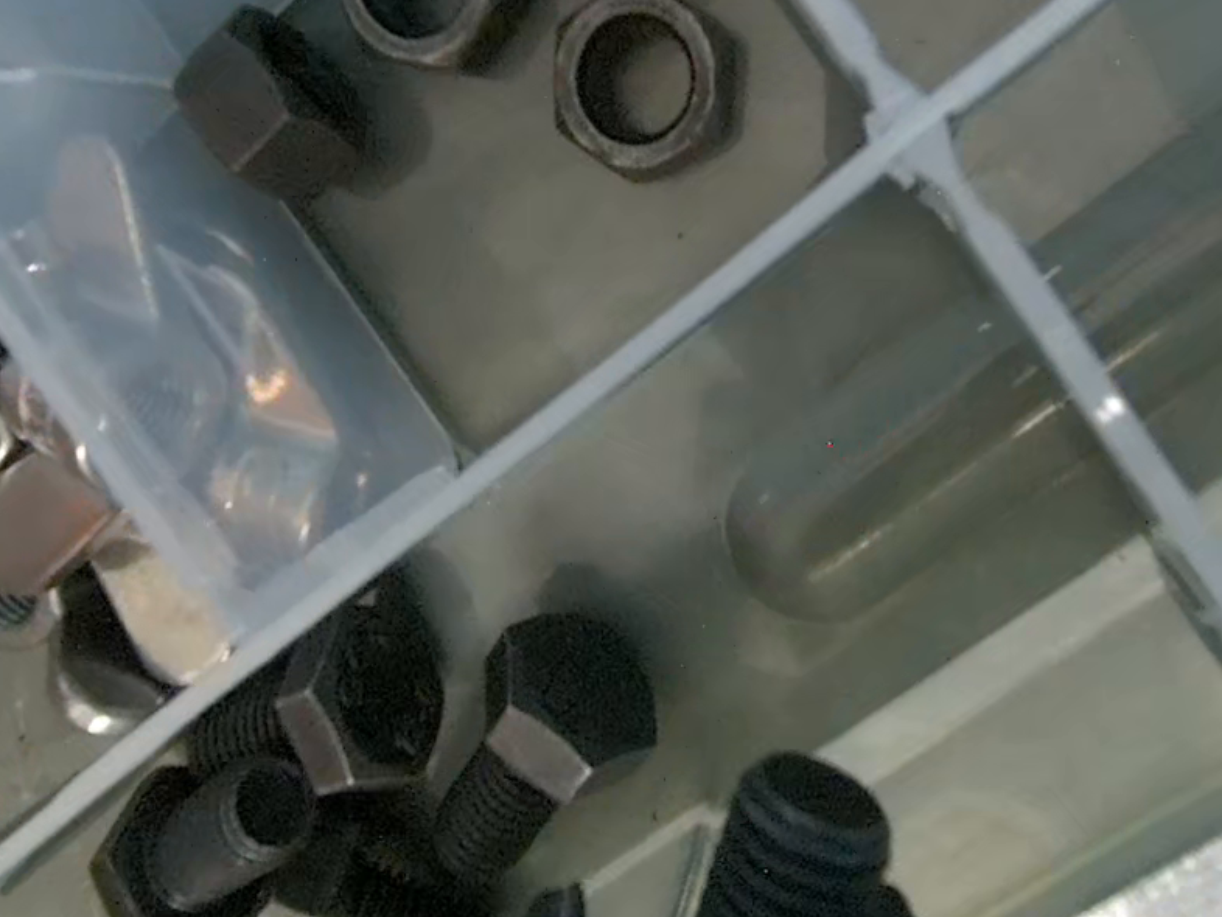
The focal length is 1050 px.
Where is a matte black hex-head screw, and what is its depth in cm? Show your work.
Location: (571, 709)
Edges: (443, 801), (631, 648)
Apparent size = √((631 - 443)² + (801 - 648)²) = 242 px
True size ≈ 3.2 cm
Depth = focal length × true size / apparent size = 1050 × 3.2 / 242 = 13.9 cm
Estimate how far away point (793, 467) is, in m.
0.143
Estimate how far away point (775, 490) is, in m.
0.144
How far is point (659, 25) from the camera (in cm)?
13.6
